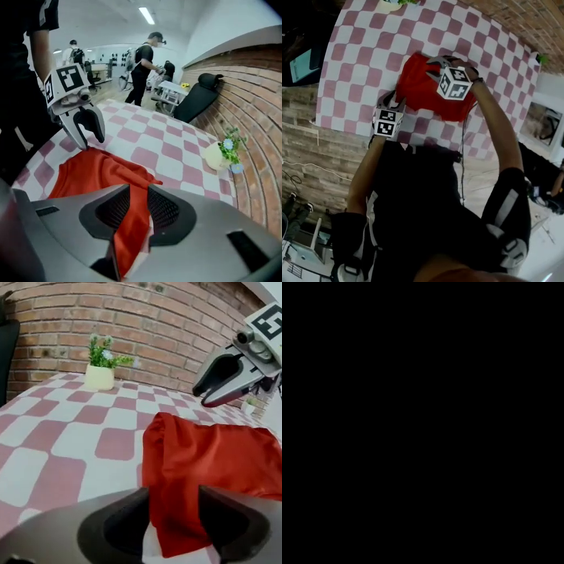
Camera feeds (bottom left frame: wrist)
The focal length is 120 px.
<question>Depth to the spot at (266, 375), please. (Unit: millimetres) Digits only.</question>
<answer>101</answer>
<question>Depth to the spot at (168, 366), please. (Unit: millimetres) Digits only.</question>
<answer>556</answer>
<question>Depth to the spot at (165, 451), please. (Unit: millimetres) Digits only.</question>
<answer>168</answer>
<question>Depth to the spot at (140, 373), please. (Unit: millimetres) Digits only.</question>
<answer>575</answer>
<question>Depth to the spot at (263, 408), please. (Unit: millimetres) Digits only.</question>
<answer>667</answer>
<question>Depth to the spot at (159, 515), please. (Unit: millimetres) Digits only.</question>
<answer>115</answer>
